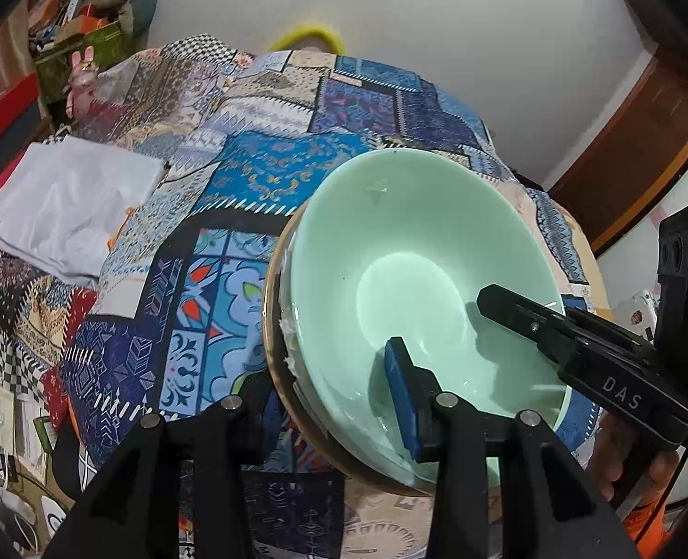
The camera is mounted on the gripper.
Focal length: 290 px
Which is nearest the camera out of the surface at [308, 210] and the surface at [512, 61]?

The surface at [308, 210]

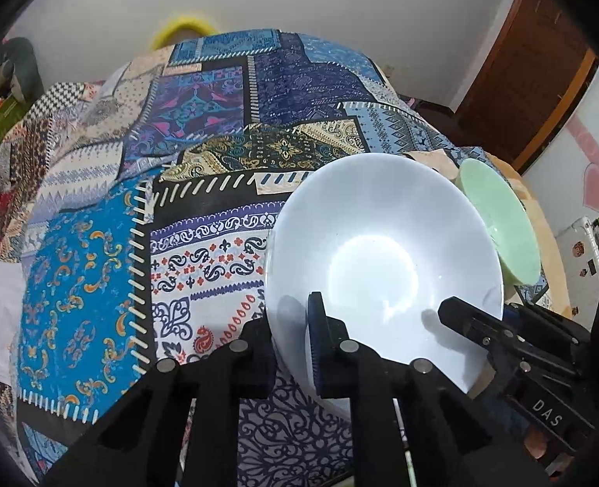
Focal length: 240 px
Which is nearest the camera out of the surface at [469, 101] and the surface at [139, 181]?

The surface at [139, 181]

